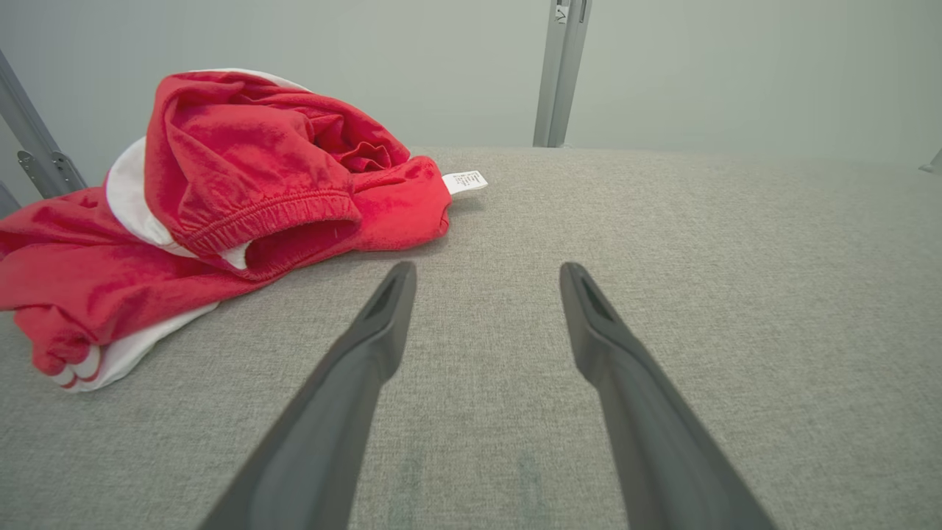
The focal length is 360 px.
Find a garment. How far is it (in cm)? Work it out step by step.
Position in the image: (221, 214)
Opposite edges: (158, 84), (251, 291)
Apparent size = sqrt((251 - 158)^2 + (291 - 84)^2) = 227 px
True size ≈ 12.0 cm
Depth = focal length * true size / apparent size = 360 * 12.0 / 227 = 19.0 cm
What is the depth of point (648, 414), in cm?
6.2
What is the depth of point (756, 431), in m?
0.163
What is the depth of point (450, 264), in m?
0.239
